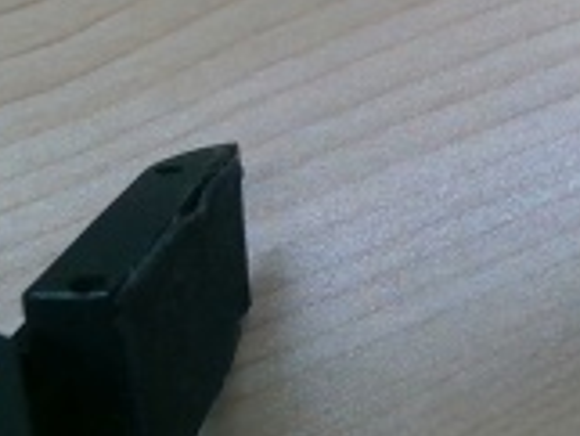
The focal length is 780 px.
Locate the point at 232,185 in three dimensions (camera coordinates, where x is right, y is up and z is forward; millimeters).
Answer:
(-6, 4, 89)

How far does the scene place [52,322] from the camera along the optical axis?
0.223ft

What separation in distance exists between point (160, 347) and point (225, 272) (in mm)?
16

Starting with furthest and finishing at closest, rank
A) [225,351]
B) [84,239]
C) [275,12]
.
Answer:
[275,12]
[225,351]
[84,239]

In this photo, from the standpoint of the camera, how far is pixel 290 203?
0.373 ft

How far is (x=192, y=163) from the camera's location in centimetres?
8.9

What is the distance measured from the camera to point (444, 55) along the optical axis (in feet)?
0.398

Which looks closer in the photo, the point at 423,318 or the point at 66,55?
the point at 423,318

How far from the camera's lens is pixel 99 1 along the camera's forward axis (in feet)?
0.445

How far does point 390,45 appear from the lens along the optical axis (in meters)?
0.124

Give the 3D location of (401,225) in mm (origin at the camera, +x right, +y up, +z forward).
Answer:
(16, -1, 110)

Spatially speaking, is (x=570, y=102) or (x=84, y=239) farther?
(x=570, y=102)

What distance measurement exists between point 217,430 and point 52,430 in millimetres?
33

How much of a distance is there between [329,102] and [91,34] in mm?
42

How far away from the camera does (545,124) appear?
113mm

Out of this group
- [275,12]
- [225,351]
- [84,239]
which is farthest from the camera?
[275,12]

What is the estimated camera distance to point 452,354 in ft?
0.331

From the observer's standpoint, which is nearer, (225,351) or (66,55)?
(225,351)

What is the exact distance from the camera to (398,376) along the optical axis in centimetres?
10.1

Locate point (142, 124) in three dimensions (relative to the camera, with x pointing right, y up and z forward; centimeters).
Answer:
(-2.2, 1.4, 12.3)

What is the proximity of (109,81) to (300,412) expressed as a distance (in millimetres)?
61
